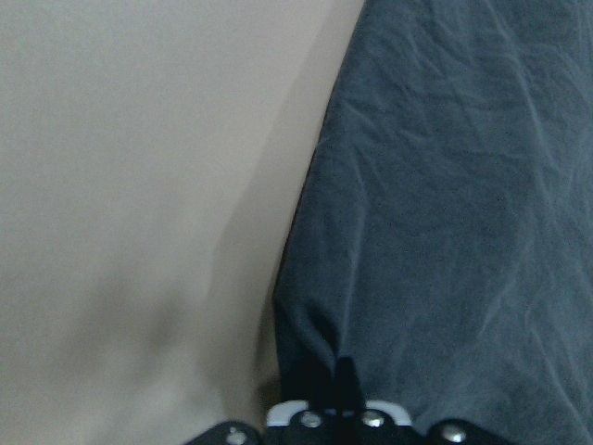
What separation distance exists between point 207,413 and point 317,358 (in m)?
0.039

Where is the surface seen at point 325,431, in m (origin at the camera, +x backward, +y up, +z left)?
(-0.108, -0.052, -0.007)

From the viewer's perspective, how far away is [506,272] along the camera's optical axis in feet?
0.738

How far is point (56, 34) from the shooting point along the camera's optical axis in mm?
121

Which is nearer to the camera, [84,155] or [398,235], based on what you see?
[84,155]

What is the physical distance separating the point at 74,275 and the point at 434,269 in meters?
0.145

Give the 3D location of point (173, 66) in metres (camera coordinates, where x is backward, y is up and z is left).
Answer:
(-0.139, 0.051, 0.040)

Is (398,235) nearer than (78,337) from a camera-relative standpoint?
No

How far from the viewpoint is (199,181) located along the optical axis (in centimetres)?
14.2

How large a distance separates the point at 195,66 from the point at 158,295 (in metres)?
0.076

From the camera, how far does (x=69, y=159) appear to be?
0.119 m

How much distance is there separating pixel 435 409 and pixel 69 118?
178 millimetres

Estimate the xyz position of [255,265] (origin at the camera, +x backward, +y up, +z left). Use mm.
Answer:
(-152, -14, 15)

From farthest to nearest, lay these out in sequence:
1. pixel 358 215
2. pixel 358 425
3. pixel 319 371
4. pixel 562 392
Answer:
pixel 562 392, pixel 358 215, pixel 319 371, pixel 358 425

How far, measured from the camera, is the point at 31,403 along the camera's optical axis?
0.109 meters

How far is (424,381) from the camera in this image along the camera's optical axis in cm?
18.4

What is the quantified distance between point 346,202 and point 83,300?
0.325 ft

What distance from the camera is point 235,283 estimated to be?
0.147 meters

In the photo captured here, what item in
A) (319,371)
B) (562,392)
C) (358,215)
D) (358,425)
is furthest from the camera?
(562,392)

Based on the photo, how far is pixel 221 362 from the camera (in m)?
0.142

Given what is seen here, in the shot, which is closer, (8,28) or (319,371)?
(8,28)

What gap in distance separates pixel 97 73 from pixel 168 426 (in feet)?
0.351

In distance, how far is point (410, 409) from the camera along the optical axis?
0.581 feet
